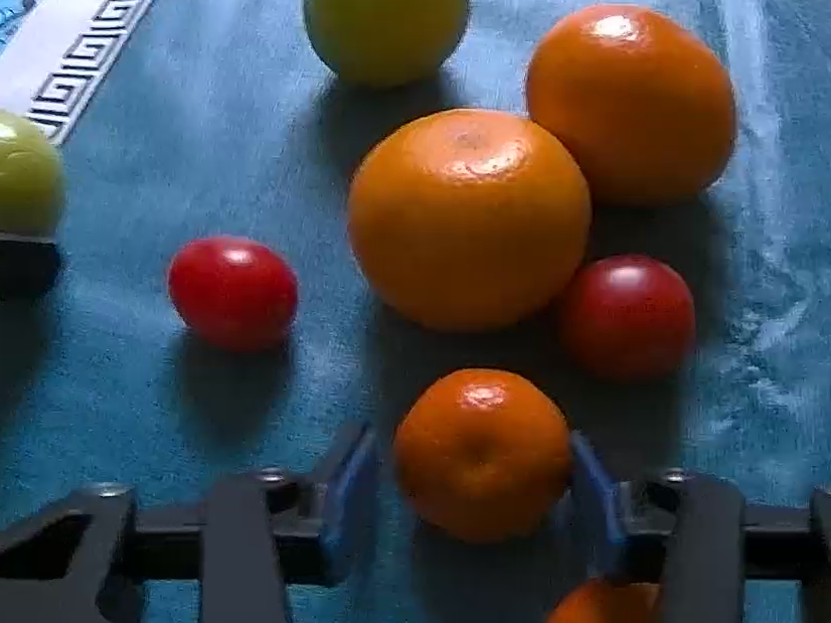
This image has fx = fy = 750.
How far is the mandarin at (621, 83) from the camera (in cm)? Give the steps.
Actual span: about 5.8 cm
Opposite edges: (568, 16), (703, 187)
Span in the image = sqrt((703 - 568)^2 + (187 - 16)^2) = 218 px
Distance from the camera = focal length * actual span / span in the image = 750 * 5.8 / 218 = 20.0 cm
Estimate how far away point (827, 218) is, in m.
0.208
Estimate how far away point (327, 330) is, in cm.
19.3
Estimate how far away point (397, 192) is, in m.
0.169
